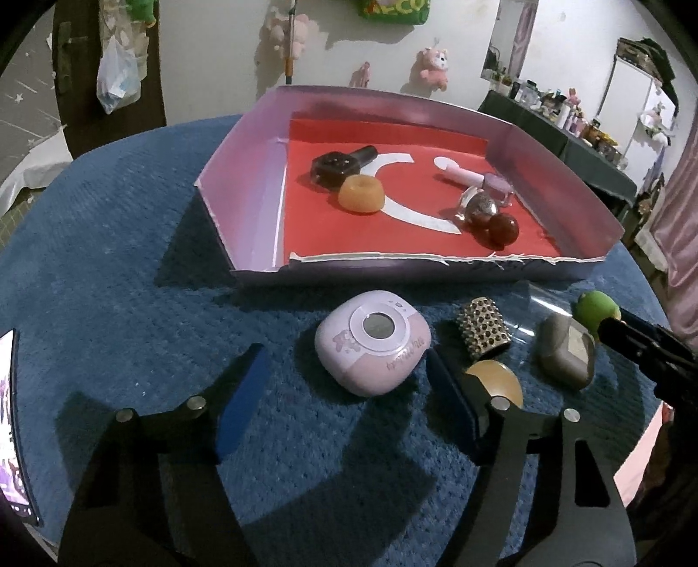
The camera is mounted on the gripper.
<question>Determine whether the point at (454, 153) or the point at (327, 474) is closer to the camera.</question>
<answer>the point at (327, 474)</answer>
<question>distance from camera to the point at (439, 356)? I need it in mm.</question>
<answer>102 millimeters</answer>
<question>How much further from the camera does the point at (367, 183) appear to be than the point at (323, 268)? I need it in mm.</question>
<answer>75 millimeters</answer>
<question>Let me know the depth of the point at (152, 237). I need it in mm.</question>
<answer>162 millimeters</answer>
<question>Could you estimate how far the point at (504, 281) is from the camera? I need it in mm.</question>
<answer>165 millimeters</answer>
